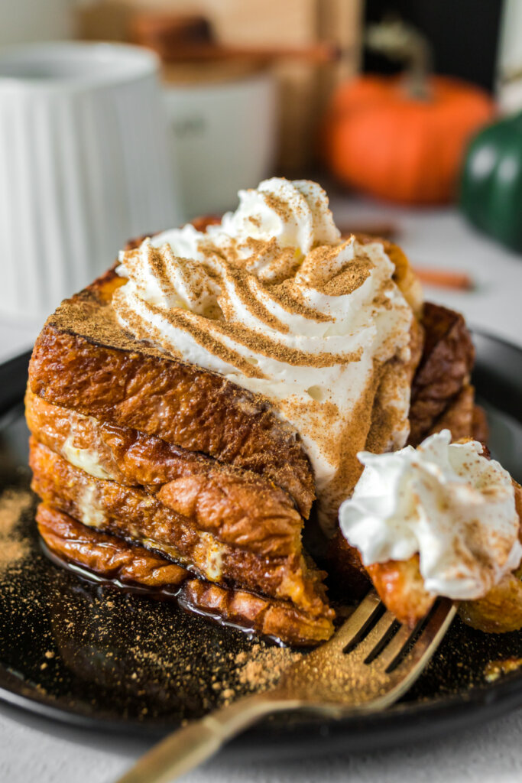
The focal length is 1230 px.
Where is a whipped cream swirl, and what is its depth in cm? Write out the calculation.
Location: (280, 316)
Edges: (166, 232), (406, 417)
Size in the image = sqrt((406 - 166)^2 + (417 - 232)^2) = 303 px
True size ≈ 7.3 cm
Depth = focal length * true size / size in the image = 1230 * 7.3 / 303 = 29.6 cm
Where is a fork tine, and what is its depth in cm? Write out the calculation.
Location: (411, 657)
Edges: (370, 709), (452, 604)
Size in the image = sqrt((452 - 370)^2 + (709 - 604)^2) = 133 px
True size ≈ 2.8 cm
Depth = focal length * true size / size in the image = 1230 * 2.8 / 133 = 25.9 cm
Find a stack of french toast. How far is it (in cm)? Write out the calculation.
Location: (210, 469)
Edges: (32, 435), (483, 438)
Size in the image = sqrt((483 - 32)^2 + (438 - 435)^2) = 451 px
True size ≈ 10.3 cm
Depth = focal length * true size / size in the image = 1230 * 10.3 / 451 = 28.1 cm
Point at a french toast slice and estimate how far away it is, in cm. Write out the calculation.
Location: (180, 533)
Edges: (32, 469), (330, 611)
Size in the image = sqrt((330 - 32)^2 + (611 - 469)^2) = 330 px
True size ≈ 7.7 cm
Depth = focal length * true size / size in the image = 1230 * 7.7 / 330 = 28.7 cm
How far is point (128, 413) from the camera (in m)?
0.281
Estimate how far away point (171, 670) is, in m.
0.264
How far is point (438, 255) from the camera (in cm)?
52.8
